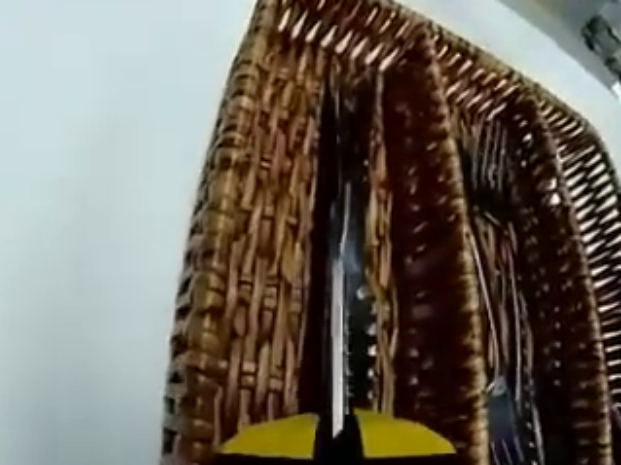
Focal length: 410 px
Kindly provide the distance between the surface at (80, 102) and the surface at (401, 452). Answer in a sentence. A straight line from the surface at (80, 102) to the surface at (401, 452) would be 0.18m long.
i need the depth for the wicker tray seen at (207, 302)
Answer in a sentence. The range from the camera to the wicker tray seen at (207, 302) is 0.09m.
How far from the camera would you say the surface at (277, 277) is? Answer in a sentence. In this image, the depth of the surface at (277, 277) is roughly 0.15m.
